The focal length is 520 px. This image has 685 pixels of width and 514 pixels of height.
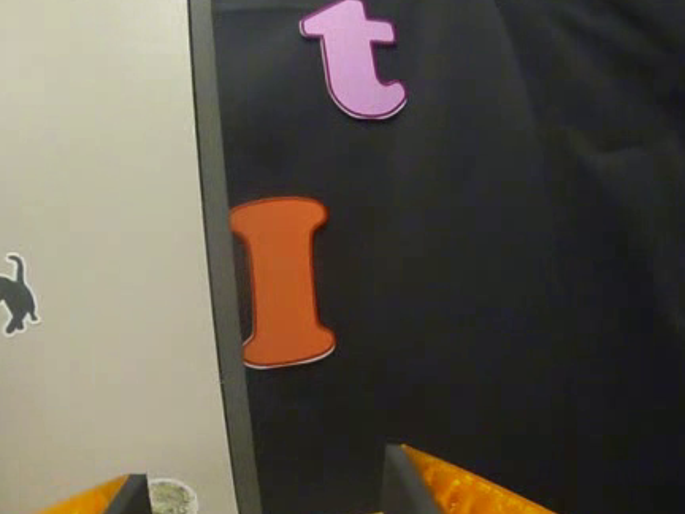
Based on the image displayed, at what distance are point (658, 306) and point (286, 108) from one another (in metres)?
0.79

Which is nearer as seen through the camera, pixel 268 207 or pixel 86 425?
pixel 86 425

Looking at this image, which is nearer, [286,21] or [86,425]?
[86,425]

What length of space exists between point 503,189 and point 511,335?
32.0 cm

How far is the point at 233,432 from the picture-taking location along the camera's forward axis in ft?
1.04

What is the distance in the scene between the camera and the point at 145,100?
0.992ft

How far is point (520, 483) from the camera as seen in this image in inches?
36.96

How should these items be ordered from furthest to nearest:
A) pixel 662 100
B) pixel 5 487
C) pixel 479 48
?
pixel 479 48 → pixel 662 100 → pixel 5 487

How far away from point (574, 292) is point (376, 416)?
475 millimetres

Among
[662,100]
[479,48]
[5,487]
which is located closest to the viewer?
[5,487]

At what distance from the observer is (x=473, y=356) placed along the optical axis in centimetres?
93.2

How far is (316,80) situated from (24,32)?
675 millimetres

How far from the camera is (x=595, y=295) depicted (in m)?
0.90

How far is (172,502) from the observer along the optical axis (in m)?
0.30

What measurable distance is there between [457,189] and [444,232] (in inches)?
3.83

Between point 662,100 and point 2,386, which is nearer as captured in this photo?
point 2,386

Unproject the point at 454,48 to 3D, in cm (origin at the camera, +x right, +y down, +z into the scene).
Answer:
(25.1, -48.9, 96.3)

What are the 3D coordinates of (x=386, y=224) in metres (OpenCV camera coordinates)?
(0.080, -0.066, 0.911)

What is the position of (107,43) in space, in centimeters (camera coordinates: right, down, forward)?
(-15.7, -17.1, 29.4)

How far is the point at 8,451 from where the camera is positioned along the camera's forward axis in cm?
26.7

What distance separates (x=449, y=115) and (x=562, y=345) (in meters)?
0.57

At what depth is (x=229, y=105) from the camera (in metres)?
0.86

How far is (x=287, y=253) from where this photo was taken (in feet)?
2.85
